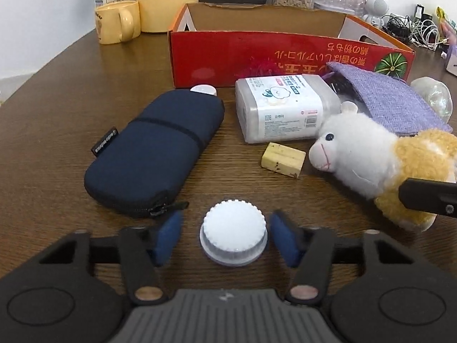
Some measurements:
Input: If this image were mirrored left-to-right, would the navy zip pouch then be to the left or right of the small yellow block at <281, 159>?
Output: right
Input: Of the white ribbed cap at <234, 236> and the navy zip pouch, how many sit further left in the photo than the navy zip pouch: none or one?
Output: none
